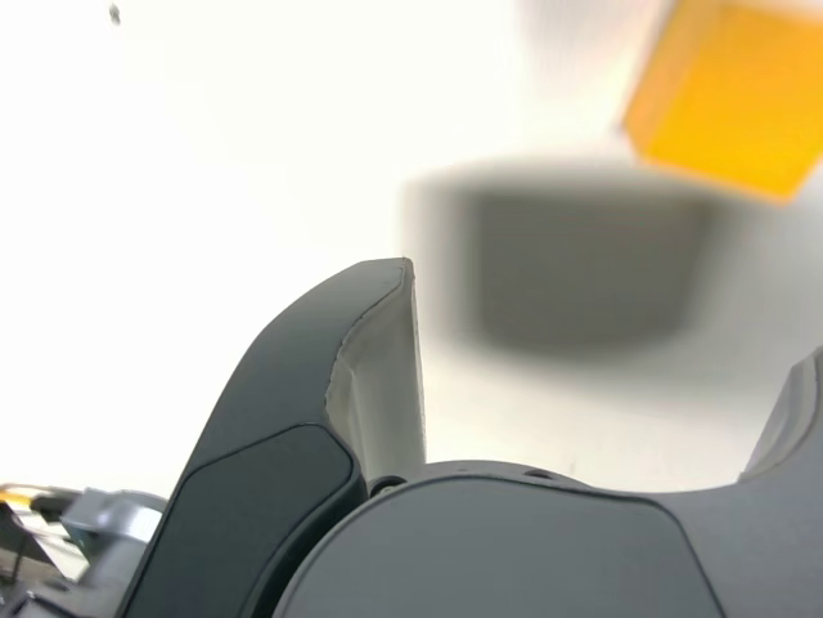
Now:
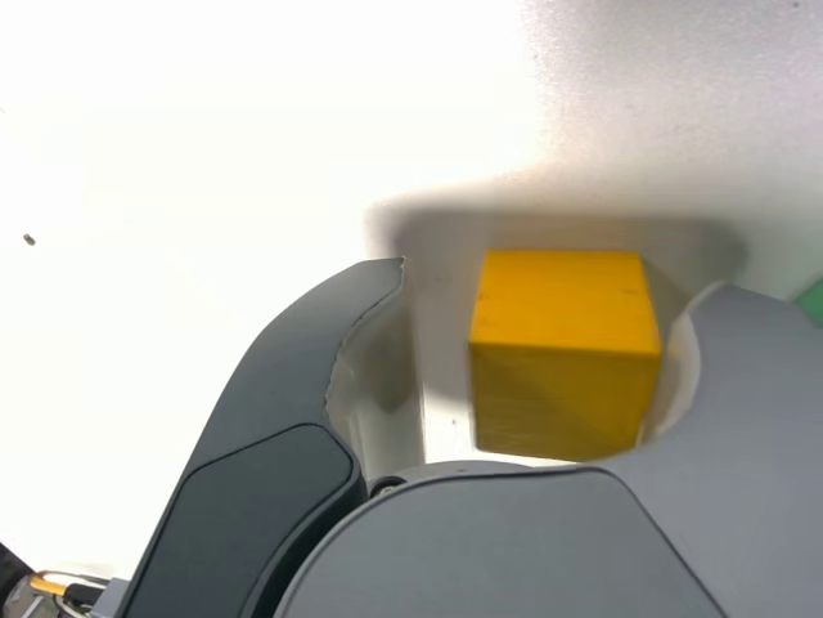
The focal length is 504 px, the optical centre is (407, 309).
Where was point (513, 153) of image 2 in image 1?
out of view
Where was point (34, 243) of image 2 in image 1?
[119, 23]
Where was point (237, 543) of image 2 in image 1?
on the gripper
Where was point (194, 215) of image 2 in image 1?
out of view
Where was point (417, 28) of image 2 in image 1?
out of view
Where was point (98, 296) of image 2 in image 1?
[174, 93]
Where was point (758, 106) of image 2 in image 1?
out of view
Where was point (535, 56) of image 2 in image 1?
out of view
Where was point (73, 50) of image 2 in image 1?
out of view
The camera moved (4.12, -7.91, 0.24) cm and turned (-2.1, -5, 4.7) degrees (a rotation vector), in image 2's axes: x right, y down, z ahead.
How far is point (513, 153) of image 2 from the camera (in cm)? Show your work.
In image 1: out of view, so can't triangulate
Depth ≈ 12.2 cm
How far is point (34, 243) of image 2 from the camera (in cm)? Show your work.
In image 1: (119, 23)
Lens distortion: small
With the camera's turn undone = (119, 23) rotated by (2.1, 5, -4.7) degrees = (147, 35)
Disparity in y = 35 − 243 = -208 px
Pixels from centre = 35 − 309 = -274 px
Depth = (focal length × move down − pixels from centre × move ahead) / disparity = (504 × (-7.91) − (-274) × 0.24) / (-208) = (-3986.64 − (-65.76)) / (-208) = -3920.88 / (-208) = 18.9 cm
